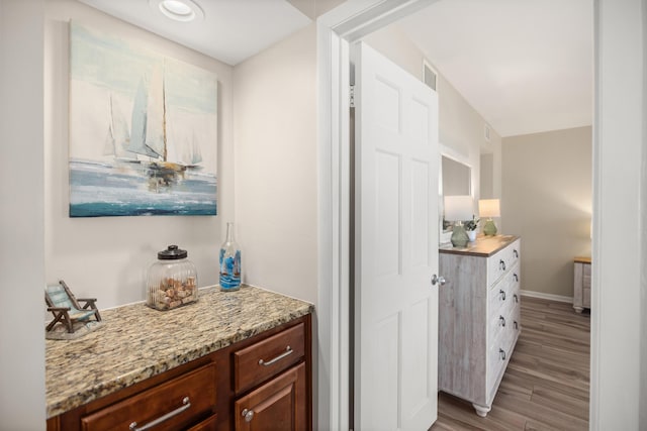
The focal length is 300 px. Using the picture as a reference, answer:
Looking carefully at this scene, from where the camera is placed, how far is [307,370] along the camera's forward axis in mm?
1244

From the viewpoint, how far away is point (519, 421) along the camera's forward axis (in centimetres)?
189

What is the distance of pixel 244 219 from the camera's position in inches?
62.9

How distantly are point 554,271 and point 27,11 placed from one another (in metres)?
5.76

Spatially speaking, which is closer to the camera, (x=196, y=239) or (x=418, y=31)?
(x=196, y=239)

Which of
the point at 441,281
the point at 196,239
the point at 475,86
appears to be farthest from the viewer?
the point at 475,86

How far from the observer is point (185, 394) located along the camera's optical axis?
33.1 inches

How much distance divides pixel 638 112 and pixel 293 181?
1.08 metres

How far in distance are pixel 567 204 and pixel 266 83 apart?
4.87m

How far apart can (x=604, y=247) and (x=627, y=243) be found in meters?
0.04

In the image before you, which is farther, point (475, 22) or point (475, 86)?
point (475, 86)

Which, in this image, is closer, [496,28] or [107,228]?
[107,228]

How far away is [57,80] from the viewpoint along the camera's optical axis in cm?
107

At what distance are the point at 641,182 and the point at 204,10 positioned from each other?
1483mm

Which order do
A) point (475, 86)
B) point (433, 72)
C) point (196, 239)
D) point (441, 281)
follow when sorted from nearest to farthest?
point (196, 239) < point (441, 281) < point (433, 72) < point (475, 86)

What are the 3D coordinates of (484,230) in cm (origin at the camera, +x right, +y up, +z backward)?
(177, -17, -324)

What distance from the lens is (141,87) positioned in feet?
4.11

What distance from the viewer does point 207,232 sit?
154cm

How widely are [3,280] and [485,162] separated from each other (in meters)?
5.07

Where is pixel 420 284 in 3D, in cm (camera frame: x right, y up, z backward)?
(54, -39, -166)

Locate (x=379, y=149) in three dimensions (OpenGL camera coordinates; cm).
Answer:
(26, 31, -138)

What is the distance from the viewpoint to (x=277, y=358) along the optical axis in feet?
3.61

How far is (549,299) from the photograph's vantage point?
14.8ft
